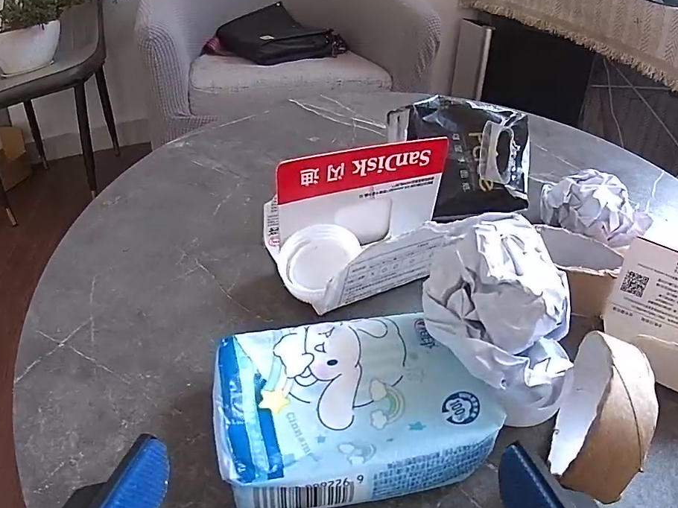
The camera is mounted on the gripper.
Q: If I put my fingers on the right side of the potted plant, from the camera's view, are they between the potted plant and the blue tissue pack?
A: yes
Q: Does nudging the blue tissue pack on its right side, as the camera sees it, move it farther or closer, relative to the potted plant?
A: closer
Q: Would the lens need a longer focus distance for the potted plant than for the blue tissue pack?
A: yes
Q: Which of the blue tissue pack or the potted plant could the wrist camera touch with a longer straight move?
A: the potted plant
